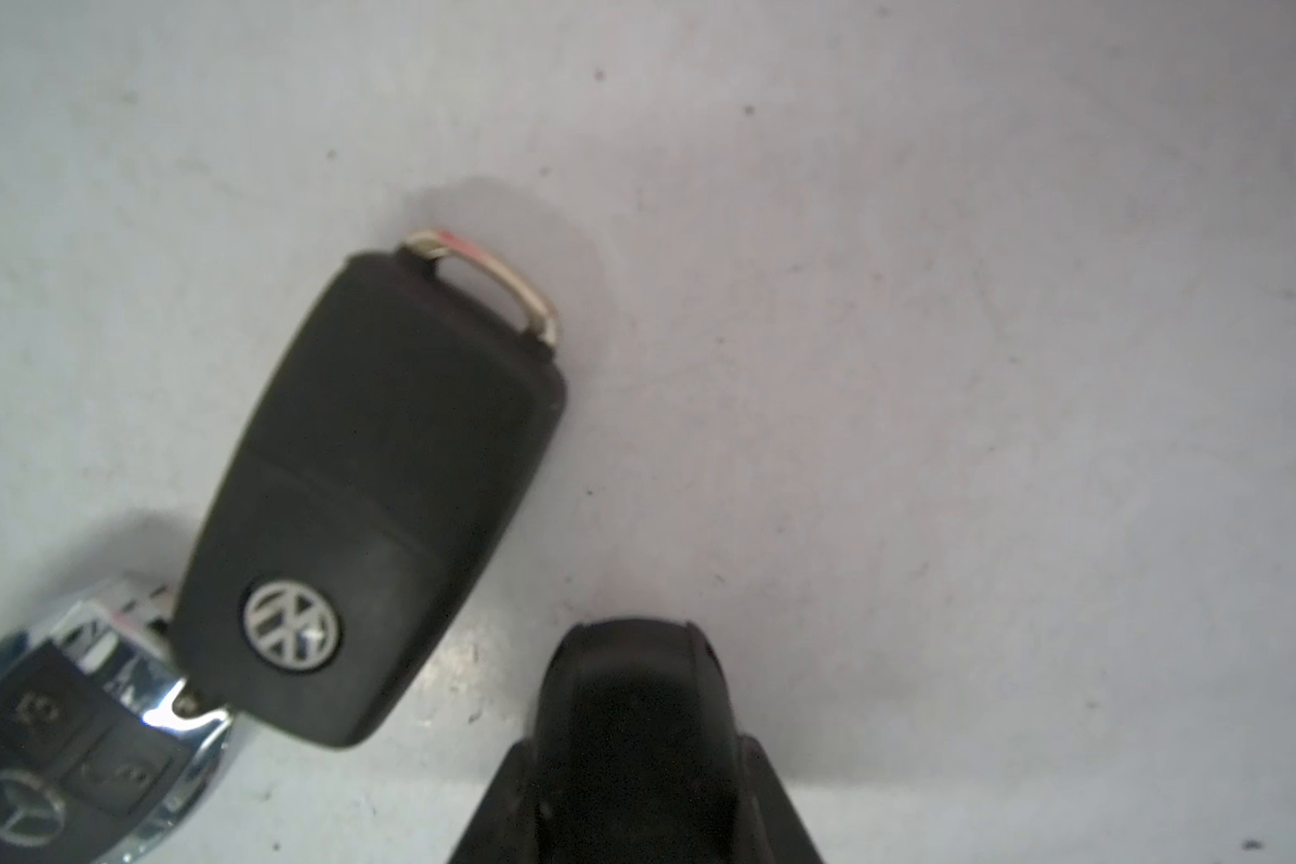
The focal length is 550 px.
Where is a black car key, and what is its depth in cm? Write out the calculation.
Position in the image: (409, 410)
Edges: (247, 711), (494, 258)
Size in the image = √((494 − 247)² + (711 − 258)²) = 516 px
Real size ≈ 6.8 cm
Depth = focal length × real size / size in the image = 550 × 6.8 / 516 = 7.2 cm
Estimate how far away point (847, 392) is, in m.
0.08
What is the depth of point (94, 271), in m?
0.08
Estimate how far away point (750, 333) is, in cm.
8.0
